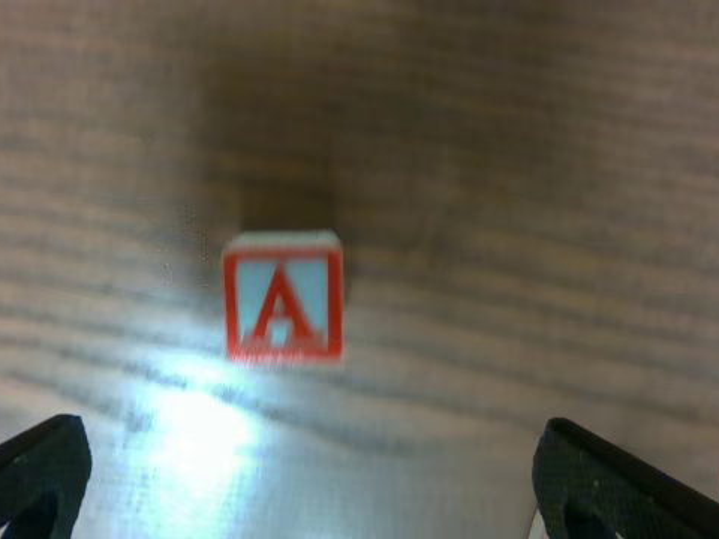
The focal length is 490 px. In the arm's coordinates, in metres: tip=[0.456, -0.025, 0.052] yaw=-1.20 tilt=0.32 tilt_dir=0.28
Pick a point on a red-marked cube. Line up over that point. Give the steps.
Red-marked cube: pixel (282, 264)
Going straight down, the gripper lands at: (299, 350)
Error right in the image: about -0.005 m
Error up in the image: about 0.032 m
Image right, in the arm's axes = (cos(yaw), sin(yaw)) = (cos(-1.20), sin(-1.20)) = (0.362, -0.932)
Image up, in the arm's axes = (-sin(yaw), cos(yaw)) = (0.932, 0.362)
Move = error right * image right + error up * image up = -0.005 * (0.362, -0.932) + 0.032 * (0.932, 0.362) = (0.028, 0.016) m
Target = tip + move = (0.456, -0.025) + (0.028, 0.016) = (0.484, -0.009) m
Length of the move = sqrt(0.028^2 + 0.016^2) = 0.032 m
Lined up before the move (within 0.02 m)? 0.032 >= 0.02, so no
